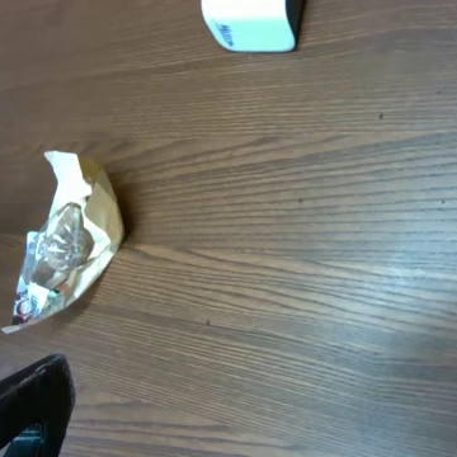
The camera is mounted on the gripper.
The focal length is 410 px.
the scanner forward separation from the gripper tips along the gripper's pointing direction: 15 inches
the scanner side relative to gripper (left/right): left
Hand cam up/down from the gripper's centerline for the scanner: up
